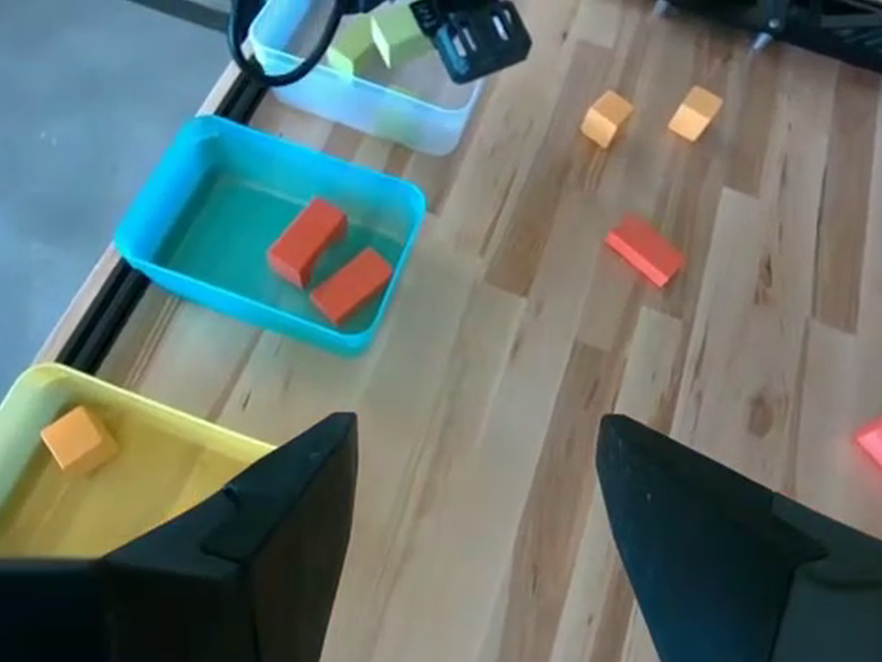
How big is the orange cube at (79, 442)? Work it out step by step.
Real size: about 4.1 cm
Edges: (60, 416), (97, 467)
Size in the image = sqrt((97 - 60)^2 + (467 - 416)^2) = 63 px
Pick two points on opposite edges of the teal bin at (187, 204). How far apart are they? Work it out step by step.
Real size: about 19.0 cm
Edges: (142, 188), (400, 277)
Size in the image = sqrt((400 - 142)^2 + (277 - 188)^2) = 273 px
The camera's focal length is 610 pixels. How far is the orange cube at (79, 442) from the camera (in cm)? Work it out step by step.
Distance = focal length * real size / size in the image = 610 * 4.1 / 63 = 39.7 cm
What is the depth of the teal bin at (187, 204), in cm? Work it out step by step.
Distance = focal length * real size / size in the image = 610 * 19.0 / 273 = 42.5 cm
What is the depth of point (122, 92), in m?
1.561
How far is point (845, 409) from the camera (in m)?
0.467
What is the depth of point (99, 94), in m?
1.553
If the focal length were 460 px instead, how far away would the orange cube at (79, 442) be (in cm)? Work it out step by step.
Distance = focal length * real size / size in the image = 460 * 4.1 / 63 = 29.9 cm
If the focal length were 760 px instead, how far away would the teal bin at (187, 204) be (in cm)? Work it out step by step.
Distance = focal length * real size / size in the image = 760 * 19.0 / 273 = 52.9 cm
